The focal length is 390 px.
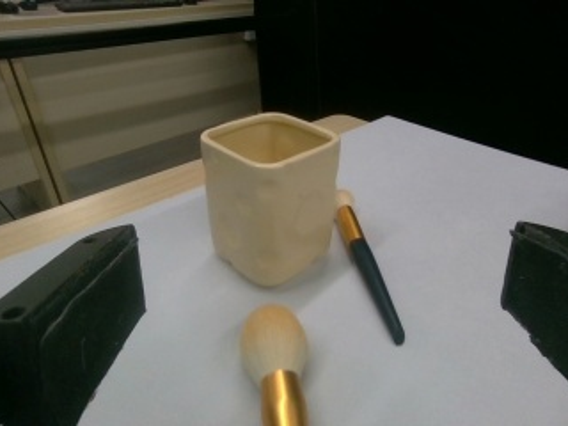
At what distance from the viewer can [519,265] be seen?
0.273ft

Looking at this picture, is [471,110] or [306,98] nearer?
[471,110]

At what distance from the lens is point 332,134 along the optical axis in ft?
0.92

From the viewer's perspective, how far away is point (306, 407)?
0.20m

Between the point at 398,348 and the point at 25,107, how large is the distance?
138.2cm

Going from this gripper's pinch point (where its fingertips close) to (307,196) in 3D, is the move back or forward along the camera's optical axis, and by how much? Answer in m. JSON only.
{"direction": "forward", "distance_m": 0.156}

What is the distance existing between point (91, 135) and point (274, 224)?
4.515ft

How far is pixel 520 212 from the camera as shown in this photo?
1.301 ft

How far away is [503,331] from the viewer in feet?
0.88

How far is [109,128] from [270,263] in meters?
1.38

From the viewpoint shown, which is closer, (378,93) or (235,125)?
(235,125)

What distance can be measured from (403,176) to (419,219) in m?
0.09

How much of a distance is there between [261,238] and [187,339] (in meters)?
0.09

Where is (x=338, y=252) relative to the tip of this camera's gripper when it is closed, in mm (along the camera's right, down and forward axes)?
(38, 27, 225)

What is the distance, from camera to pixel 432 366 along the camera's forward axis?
0.24 metres

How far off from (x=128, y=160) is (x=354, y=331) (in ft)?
6.33

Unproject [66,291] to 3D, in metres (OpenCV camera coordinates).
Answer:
(-0.036, 0.013, 0.063)

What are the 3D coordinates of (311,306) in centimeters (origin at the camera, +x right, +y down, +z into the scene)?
(2.0, 6.9, 28.7)

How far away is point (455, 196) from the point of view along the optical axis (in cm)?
42.3

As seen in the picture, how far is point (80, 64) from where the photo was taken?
4.208 feet

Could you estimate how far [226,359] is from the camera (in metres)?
0.25

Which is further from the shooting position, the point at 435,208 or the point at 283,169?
the point at 435,208

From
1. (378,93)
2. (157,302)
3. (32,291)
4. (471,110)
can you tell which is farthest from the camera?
(378,93)

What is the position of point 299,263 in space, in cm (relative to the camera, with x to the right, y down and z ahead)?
(1.2, 3.9, 30.0)

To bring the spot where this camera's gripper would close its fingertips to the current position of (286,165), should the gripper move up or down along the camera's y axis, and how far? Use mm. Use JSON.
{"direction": "up", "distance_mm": 37}

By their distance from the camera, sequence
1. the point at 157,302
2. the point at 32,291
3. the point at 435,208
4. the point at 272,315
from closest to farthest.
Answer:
the point at 32,291
the point at 272,315
the point at 157,302
the point at 435,208

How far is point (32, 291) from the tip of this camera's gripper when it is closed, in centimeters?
7.3
